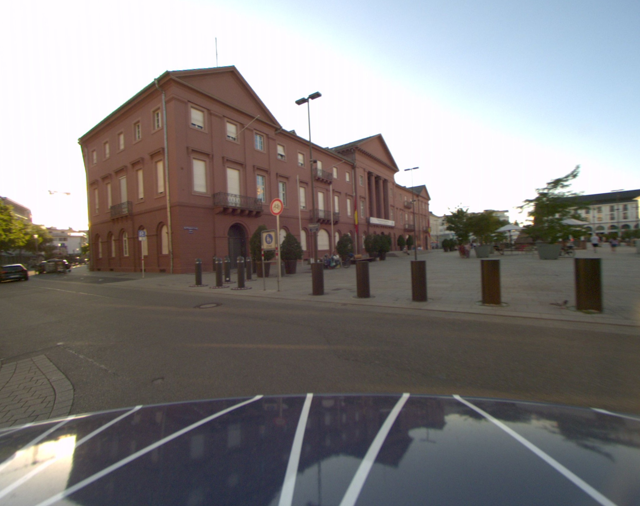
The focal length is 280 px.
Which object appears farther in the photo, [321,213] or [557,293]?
[321,213]

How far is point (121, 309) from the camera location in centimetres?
887

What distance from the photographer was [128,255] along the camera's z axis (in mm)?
24737

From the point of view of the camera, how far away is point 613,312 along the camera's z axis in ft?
19.7

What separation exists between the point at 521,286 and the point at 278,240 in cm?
2209

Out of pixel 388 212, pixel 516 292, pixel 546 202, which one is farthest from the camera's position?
pixel 388 212

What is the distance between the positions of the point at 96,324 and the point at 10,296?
1176 cm

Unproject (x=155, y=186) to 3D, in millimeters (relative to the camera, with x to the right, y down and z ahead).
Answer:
(-12862, -5193, 21818)

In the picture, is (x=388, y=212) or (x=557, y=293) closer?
(x=557, y=293)

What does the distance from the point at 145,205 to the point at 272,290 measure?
57.7 feet

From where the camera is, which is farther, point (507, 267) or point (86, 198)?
point (86, 198)

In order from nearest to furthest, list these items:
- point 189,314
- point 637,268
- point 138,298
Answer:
point 189,314, point 138,298, point 637,268

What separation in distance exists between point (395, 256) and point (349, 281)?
2644cm

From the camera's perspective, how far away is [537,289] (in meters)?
8.93

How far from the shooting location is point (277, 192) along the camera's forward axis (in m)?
28.9

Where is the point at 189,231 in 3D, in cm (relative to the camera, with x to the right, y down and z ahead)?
(-965, -161, 2073)

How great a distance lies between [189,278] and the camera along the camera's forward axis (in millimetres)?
17836

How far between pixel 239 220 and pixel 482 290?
2135 centimetres

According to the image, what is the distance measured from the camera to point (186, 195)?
20.6 meters

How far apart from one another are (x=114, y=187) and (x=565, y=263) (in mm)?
33101

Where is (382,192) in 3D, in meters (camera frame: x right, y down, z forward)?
(12.11, -11.72, 55.57)

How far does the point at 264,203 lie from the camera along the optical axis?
2738 cm

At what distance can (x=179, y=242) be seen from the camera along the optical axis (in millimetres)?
20173
